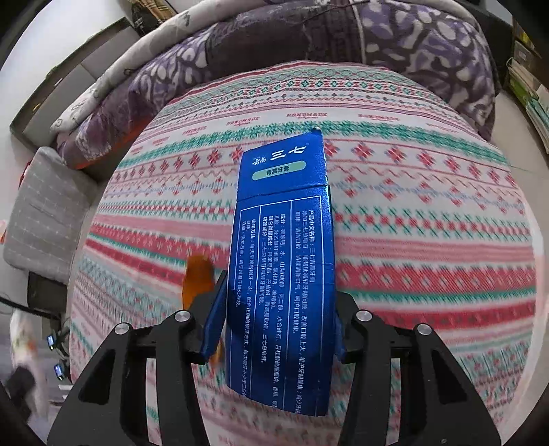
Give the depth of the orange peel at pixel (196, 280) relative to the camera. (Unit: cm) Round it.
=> ~15 cm.
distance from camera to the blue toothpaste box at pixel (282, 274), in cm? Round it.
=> ~9 cm.
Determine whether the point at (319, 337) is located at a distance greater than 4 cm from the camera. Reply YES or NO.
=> YES.
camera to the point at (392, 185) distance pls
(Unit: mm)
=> ~140 mm.
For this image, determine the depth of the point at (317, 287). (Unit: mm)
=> ~86 mm.
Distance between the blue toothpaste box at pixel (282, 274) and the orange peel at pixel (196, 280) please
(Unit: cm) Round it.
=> ~8 cm.
